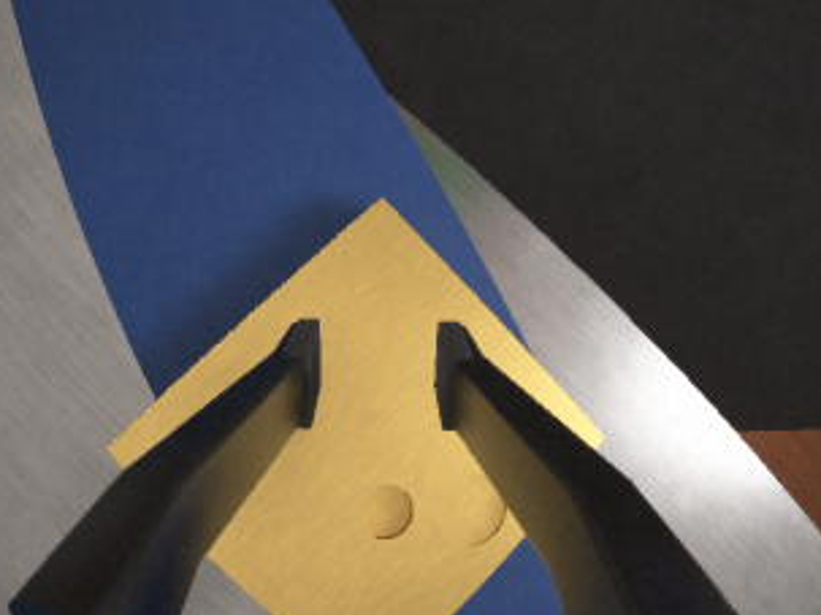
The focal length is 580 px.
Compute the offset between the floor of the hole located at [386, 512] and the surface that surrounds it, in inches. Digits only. 0.3
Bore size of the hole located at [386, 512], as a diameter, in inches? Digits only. 1.2
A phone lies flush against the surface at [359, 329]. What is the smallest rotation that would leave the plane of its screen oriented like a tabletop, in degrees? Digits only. 0
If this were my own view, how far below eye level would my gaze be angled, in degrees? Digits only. 72
